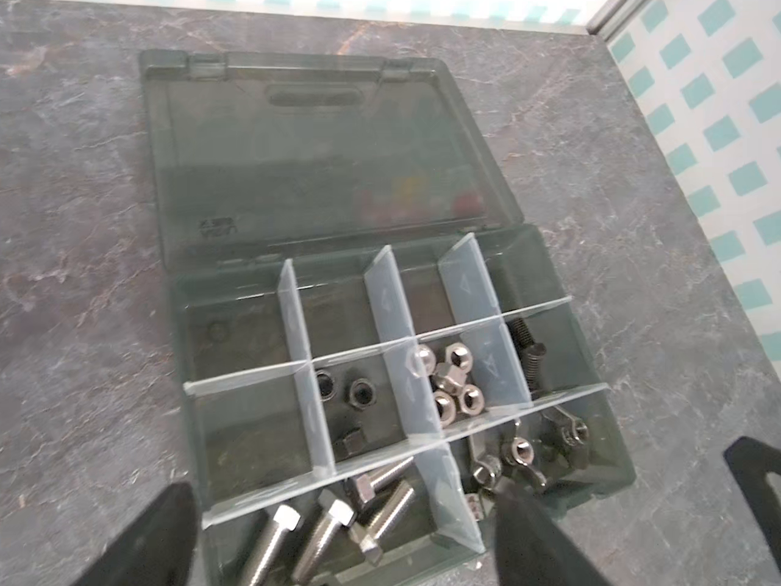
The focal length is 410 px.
### If the photo is revealed on screen with a downward wipe, which of the box lid near (314,153) or the silver nut near (456,353) shows up first?
A. the box lid
B. the silver nut
A. the box lid

### In the camera image, which way should you not move to go from the box lid near (314,153) toward the silver nut near (456,353), left or right?
A. left
B. right
A. left

### From the viewpoint of someone standing in front of the camera but facing toward the lens, on which side, right or left, does the silver nut near (456,353) sit relative to the box lid near (314,153)?
A. right
B. left
B. left

